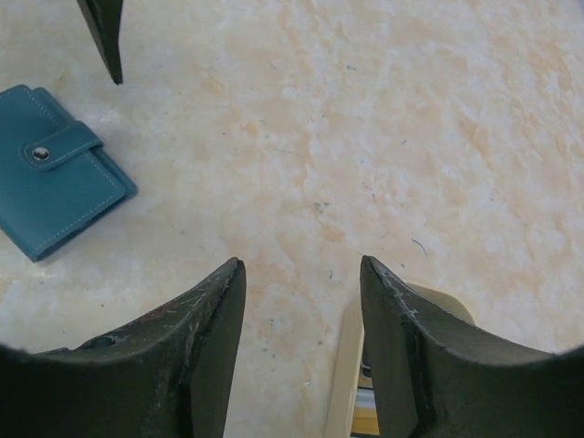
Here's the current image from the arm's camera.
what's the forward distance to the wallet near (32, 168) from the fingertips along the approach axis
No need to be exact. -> About 0.11 meters, forward only.
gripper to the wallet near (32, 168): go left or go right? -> That's left.
